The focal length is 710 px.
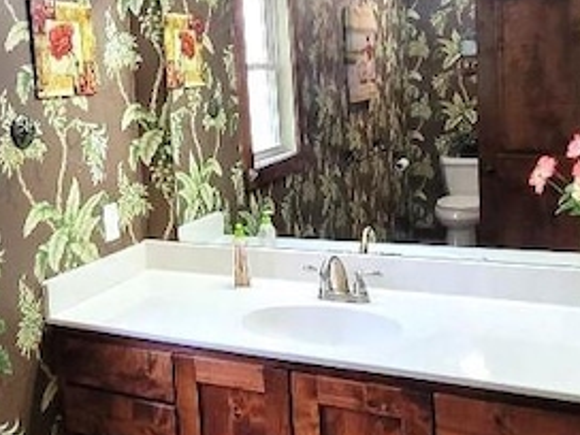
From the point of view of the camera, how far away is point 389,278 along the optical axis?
2.18 meters

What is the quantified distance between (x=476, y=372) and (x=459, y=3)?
3.27 ft

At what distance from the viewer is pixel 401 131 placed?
215cm

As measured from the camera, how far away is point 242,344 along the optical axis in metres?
1.77

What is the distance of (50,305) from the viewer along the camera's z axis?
2.01m

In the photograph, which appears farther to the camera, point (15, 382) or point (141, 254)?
point (141, 254)

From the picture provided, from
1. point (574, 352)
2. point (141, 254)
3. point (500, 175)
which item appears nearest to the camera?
point (574, 352)

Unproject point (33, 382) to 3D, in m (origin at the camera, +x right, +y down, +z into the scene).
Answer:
(-0.74, 0.47, 1.97)

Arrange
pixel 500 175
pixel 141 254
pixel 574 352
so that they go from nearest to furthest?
pixel 574 352 < pixel 500 175 < pixel 141 254

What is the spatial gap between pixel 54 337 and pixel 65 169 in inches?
19.7

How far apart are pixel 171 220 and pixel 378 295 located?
0.73 m

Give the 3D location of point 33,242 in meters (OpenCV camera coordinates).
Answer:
(-0.74, 0.07, 1.95)

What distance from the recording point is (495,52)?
6.54 feet

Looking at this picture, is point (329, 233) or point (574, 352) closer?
point (574, 352)

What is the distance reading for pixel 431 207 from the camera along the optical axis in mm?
2146

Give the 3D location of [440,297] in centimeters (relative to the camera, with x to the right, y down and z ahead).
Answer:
(41, 22, 212)

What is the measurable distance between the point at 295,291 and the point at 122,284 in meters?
0.57

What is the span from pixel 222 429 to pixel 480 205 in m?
0.94

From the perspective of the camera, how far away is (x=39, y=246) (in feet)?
6.48

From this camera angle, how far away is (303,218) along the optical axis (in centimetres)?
231

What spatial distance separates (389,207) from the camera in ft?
7.20

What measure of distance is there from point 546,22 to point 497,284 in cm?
70
